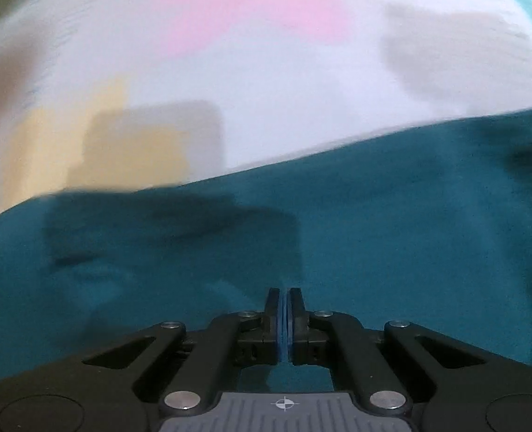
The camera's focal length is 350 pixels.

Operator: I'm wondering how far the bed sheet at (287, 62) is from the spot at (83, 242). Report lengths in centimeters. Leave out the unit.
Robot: 16.8
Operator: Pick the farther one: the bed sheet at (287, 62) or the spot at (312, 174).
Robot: bed sheet at (287, 62)
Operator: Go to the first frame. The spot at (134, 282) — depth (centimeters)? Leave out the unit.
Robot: 16.1
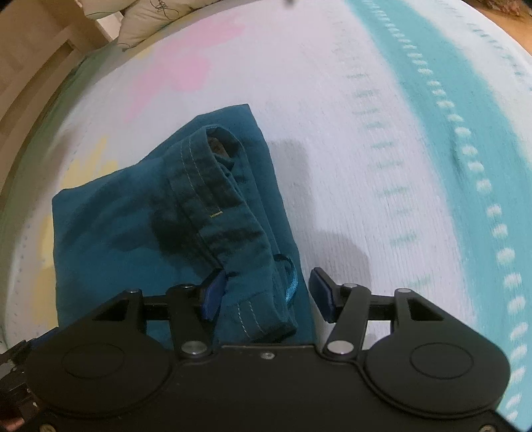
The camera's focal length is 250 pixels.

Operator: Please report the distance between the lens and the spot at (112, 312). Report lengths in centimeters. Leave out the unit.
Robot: 7.3
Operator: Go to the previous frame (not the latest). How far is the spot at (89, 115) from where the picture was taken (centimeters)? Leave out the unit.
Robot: 22.2
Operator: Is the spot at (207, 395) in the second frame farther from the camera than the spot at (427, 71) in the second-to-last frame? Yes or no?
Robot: No.
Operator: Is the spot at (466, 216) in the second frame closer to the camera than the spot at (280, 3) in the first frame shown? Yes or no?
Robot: Yes.
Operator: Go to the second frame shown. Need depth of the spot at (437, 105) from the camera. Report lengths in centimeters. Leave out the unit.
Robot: 16.2
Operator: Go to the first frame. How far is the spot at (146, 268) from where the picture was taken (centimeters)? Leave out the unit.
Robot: 16.3
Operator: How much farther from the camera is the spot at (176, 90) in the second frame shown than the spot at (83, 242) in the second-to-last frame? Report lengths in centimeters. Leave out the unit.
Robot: 10.6
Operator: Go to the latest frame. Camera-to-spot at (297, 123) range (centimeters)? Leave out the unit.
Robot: 19.4
